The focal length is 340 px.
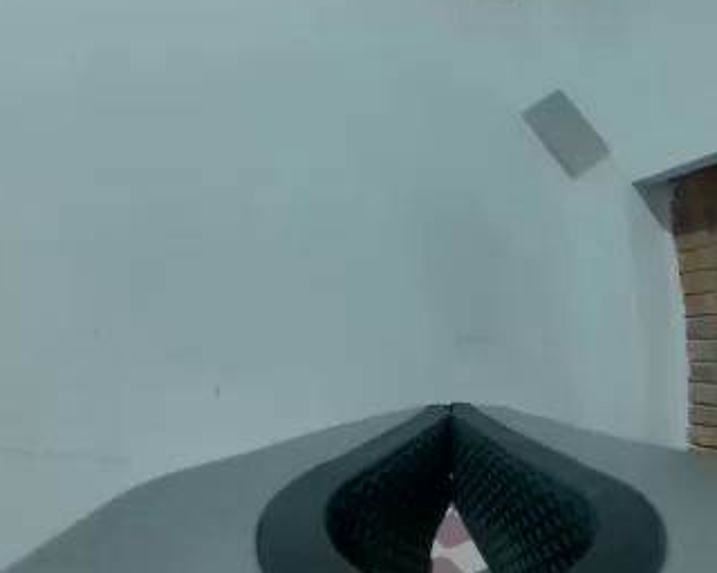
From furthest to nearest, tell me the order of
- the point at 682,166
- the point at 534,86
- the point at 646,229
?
the point at 534,86
the point at 646,229
the point at 682,166

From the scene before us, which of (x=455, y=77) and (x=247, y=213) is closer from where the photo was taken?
(x=247, y=213)

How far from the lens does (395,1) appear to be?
651 mm

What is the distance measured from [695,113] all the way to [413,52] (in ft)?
2.098

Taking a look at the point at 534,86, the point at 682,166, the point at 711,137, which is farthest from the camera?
the point at 534,86

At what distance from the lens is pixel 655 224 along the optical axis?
24.29 inches

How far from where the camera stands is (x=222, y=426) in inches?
20.77

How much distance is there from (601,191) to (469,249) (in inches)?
15.34

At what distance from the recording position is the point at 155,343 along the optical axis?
0.511m

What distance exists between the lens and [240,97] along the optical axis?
21.88 inches

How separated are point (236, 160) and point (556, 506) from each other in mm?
609

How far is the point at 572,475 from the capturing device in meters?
0.061

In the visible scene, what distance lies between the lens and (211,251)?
1.772ft

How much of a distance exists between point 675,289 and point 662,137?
1.307 feet

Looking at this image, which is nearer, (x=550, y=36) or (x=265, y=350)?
(x=265, y=350)

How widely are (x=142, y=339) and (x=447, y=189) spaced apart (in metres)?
0.600

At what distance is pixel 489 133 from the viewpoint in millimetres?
690

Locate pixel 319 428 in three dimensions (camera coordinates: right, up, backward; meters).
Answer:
(-0.071, -0.236, -0.563)

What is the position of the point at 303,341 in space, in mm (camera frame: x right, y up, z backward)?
(-91, -90, -568)

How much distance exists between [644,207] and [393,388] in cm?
72.7

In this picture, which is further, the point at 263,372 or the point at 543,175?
the point at 543,175

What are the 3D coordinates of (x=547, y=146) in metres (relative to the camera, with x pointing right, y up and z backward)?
(0.478, 0.367, -0.734)

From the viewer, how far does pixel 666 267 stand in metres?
0.614
